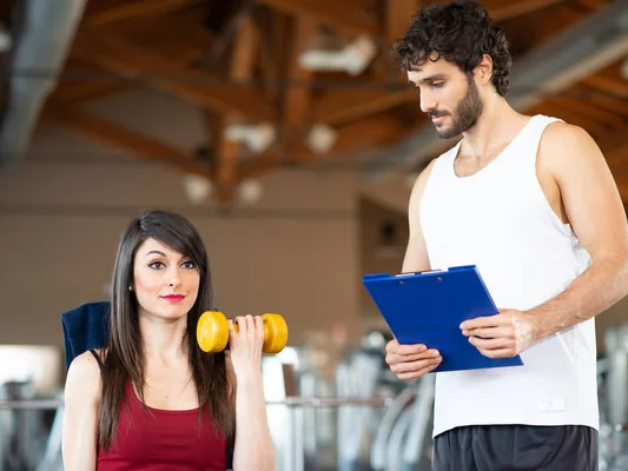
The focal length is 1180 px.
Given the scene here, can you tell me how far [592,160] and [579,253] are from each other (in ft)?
0.51

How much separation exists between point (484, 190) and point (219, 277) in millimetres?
15715

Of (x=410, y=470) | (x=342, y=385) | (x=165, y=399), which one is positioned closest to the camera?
(x=165, y=399)

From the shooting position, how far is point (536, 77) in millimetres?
10240

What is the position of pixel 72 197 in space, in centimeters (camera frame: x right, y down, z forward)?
(-351, -56, 1706)

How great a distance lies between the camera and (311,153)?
14907mm

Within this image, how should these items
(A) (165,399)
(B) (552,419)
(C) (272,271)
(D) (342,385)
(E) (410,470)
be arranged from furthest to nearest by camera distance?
(C) (272,271) > (D) (342,385) > (E) (410,470) > (A) (165,399) > (B) (552,419)

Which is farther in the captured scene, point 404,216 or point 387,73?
point 404,216

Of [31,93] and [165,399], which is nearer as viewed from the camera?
[165,399]

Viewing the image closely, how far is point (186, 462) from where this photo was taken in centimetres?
207

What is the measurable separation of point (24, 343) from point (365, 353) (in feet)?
30.0

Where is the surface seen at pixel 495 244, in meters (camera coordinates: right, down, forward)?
(0.28, 0.01, 1.84)

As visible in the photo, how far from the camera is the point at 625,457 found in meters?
4.75

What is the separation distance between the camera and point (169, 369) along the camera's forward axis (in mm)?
2157

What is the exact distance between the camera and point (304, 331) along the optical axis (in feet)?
58.4

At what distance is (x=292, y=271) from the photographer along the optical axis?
17779 mm

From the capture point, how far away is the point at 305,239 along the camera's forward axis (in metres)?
17.9

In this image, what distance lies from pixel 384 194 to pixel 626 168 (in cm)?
412

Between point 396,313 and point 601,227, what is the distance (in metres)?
0.34

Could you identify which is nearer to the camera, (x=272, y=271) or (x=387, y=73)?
(x=387, y=73)

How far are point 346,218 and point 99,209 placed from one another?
373 cm

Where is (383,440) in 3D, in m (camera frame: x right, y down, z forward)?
(0.45, 1.32, 7.56)

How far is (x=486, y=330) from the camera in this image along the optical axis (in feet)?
5.58
